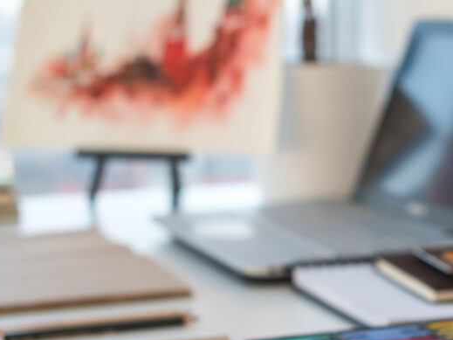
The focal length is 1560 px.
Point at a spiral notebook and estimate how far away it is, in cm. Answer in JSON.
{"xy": [405, 305], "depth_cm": 112.8}
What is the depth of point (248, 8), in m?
1.65
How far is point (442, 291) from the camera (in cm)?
113.4
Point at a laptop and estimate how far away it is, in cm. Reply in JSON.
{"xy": [409, 158], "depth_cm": 154.5}
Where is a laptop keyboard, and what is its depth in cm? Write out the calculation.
Pixel: (352, 226)
Opposite edges: (262, 216), (446, 238)
Size in the image = sqrt((446 - 262)^2 + (238 - 216)^2) = 185 px
True size ≈ 17.1 cm
Distance = focal length * true size / size in the image = 1560 * 17.1 / 185 = 144.2 cm
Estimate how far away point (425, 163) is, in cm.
151.0
